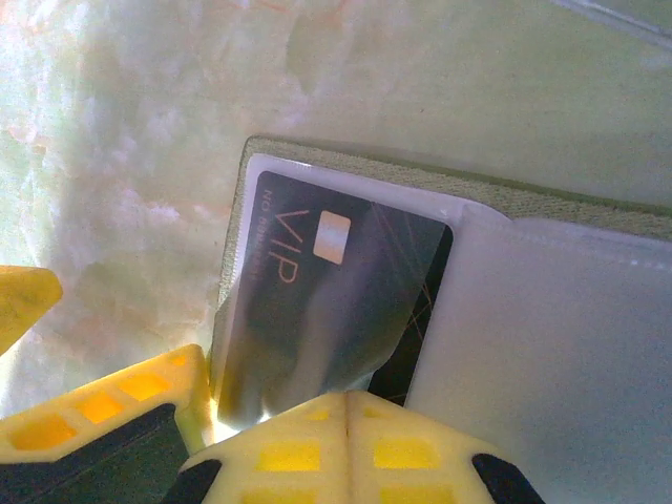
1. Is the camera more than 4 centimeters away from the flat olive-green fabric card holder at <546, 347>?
Yes.
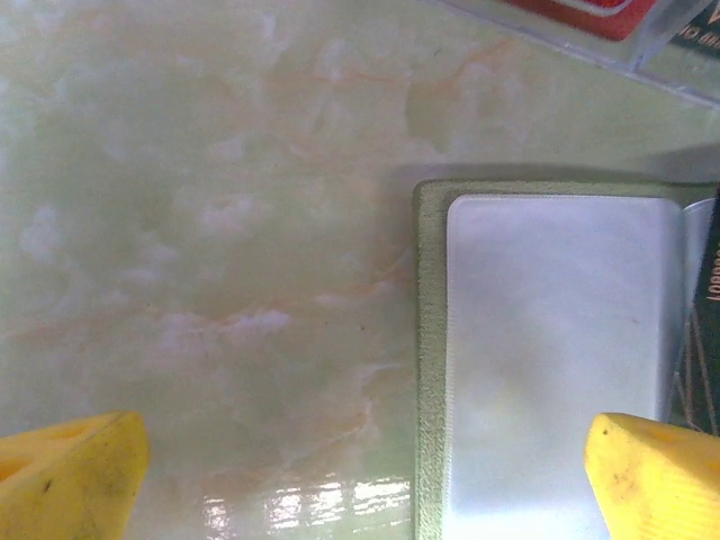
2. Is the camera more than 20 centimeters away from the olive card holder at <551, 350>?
No.
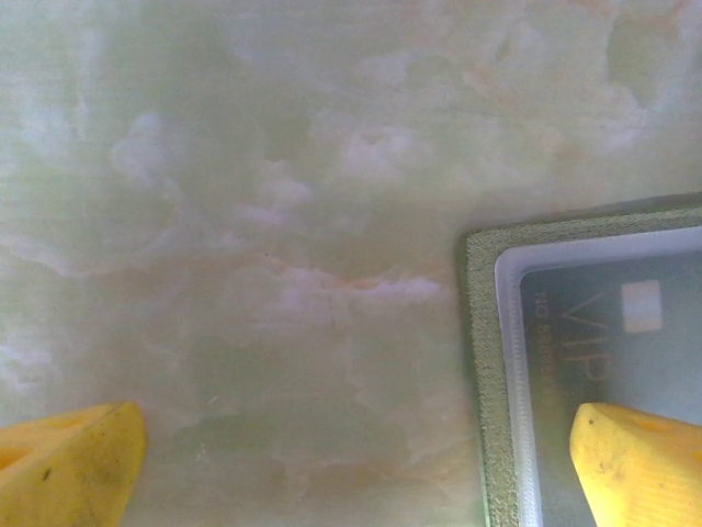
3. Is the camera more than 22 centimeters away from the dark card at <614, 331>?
No.
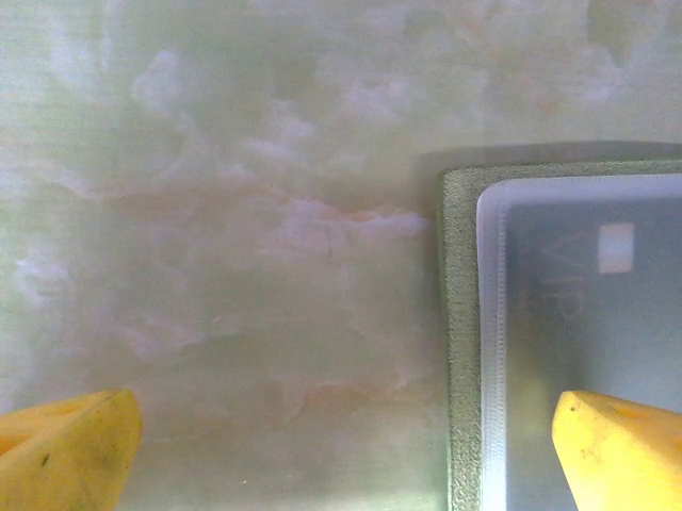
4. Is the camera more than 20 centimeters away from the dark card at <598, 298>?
No.
